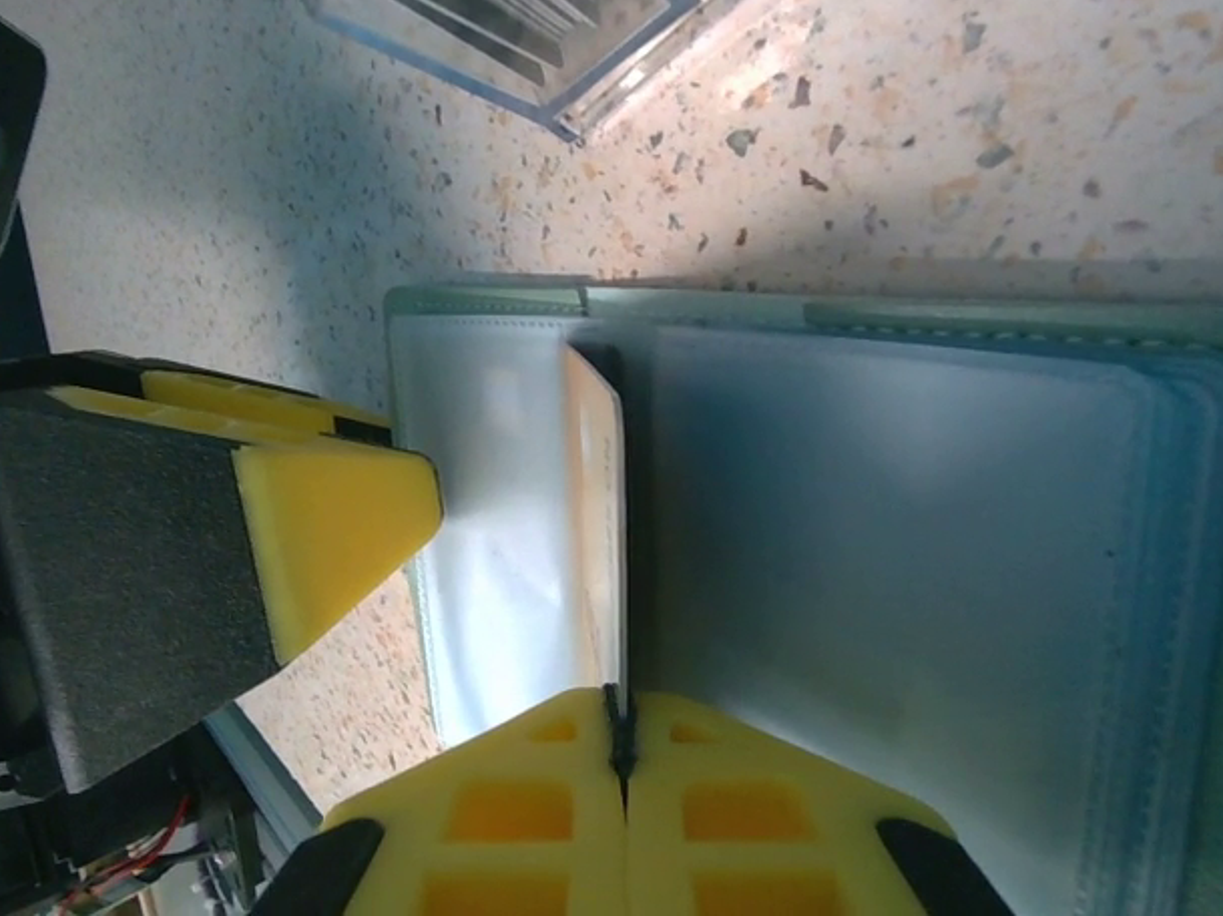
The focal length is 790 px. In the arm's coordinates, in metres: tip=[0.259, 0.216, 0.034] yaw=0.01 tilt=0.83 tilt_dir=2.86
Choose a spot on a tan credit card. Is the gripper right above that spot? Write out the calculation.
Tan credit card: pixel (597, 513)
Going straight down, the gripper lands at: (752, 661)
Error right in the image: about -0.021 m
Error up in the image: about 0.019 m
Image right, in the arm's axes = (cos(yaw), sin(yaw)) = (cos(0.01), sin(0.01)) = (1.000, 0.010)
Image up, in the arm's axes = (-sin(yaw), cos(yaw)) = (-0.010, 1.000)
Move = error right * image right + error up * image up = -0.021 * (1.000, 0.010) + 0.019 * (-0.010, 1.000) = (-0.021, 0.019) m
Target = tip + move = (0.259, 0.216) + (-0.021, 0.019) = (0.238, 0.235) m
Length of the move = sqrt((-0.021)^2 + 0.019^2) = 0.028 m
Lined up (within 0.02 m)? 0.028 >= 0.02, so no
